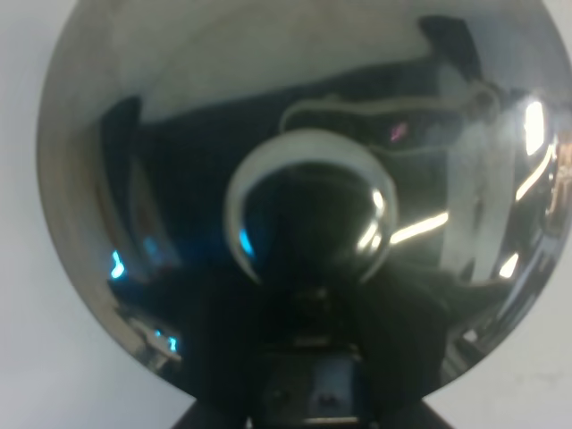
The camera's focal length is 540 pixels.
The distance from the camera to the surface at column 568, row 21 is 22.9 centimeters.
